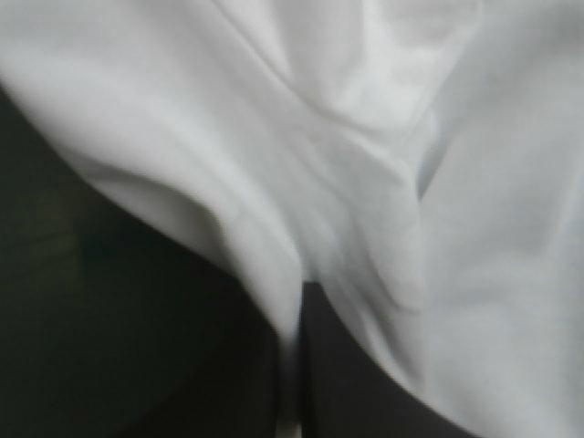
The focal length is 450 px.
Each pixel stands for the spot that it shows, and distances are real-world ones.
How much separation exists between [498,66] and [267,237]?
78 millimetres

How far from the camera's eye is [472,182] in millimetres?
126

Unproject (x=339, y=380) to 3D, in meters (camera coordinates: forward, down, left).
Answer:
(0.074, 0.030, -0.008)

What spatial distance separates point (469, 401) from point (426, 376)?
0.015 m

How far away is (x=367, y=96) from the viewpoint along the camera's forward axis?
0.379ft

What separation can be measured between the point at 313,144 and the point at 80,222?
2.40 inches

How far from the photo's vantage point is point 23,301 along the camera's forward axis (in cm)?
11.6

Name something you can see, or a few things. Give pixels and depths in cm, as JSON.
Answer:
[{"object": "T-shirt", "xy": [346, 200], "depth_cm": 12.0}]

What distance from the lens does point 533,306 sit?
0.134m

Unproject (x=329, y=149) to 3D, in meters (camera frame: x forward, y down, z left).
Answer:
(0.117, -0.012, -0.011)

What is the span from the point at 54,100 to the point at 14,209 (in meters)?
0.030

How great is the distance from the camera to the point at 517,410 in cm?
13.4

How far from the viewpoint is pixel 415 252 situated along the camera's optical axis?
12.3 centimetres

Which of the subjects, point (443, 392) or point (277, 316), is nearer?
point (277, 316)

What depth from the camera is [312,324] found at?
0.305 feet

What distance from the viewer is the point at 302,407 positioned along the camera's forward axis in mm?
101
